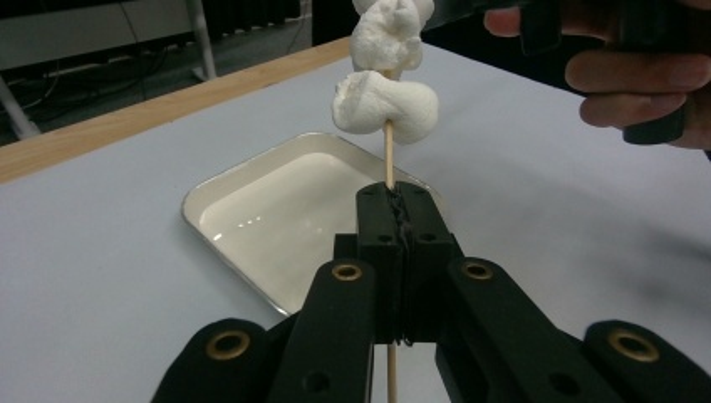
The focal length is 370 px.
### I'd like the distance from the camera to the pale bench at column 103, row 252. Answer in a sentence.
It's roughly 0.245 meters from the lens.

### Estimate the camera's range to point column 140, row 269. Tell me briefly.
Somewhere near 0.237 meters.

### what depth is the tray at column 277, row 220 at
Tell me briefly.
Estimated at 0.274 meters.

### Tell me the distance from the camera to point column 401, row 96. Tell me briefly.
Somewhere near 0.091 meters.

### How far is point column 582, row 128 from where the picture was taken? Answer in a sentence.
That's 0.406 meters.

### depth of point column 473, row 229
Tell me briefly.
Roughly 0.281 meters from the viewpoint.

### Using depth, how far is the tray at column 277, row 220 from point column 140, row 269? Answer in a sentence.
That's roughly 0.095 meters.

